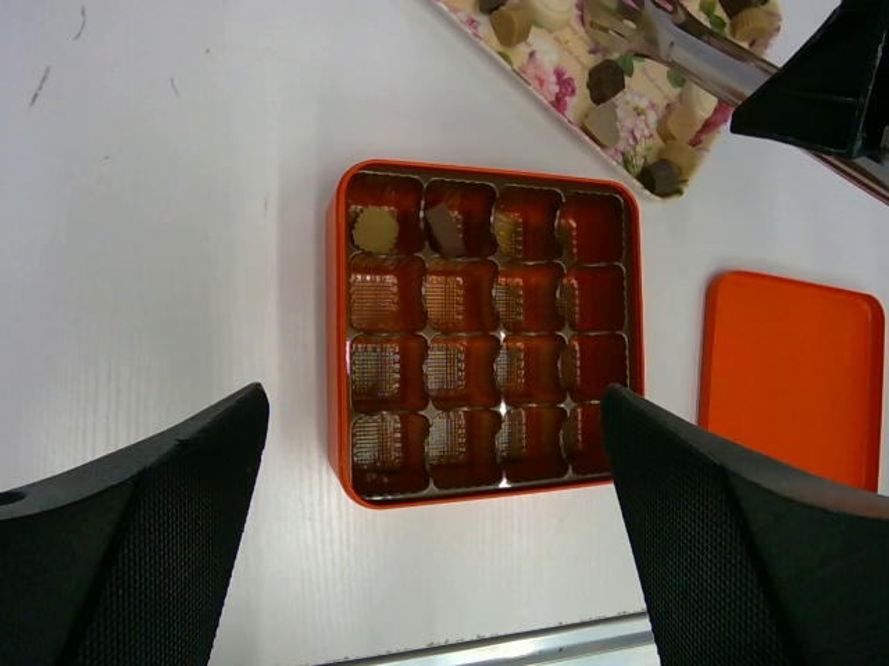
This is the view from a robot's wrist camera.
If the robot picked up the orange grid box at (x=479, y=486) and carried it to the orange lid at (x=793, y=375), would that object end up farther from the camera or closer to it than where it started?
farther
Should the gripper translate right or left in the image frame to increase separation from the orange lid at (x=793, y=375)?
left
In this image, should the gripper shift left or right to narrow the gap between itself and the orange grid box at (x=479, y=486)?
right
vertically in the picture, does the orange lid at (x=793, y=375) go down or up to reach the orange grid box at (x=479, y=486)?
down
